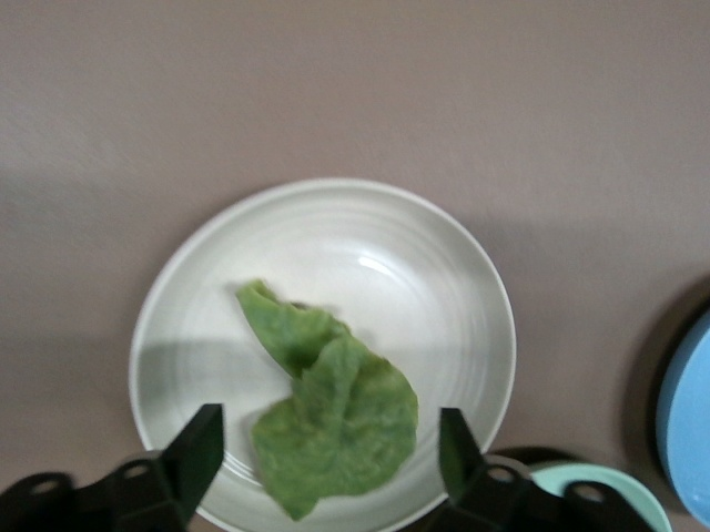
The gap from the gripper tips to the blue plate seen at 683,401 is around 10.5 in.
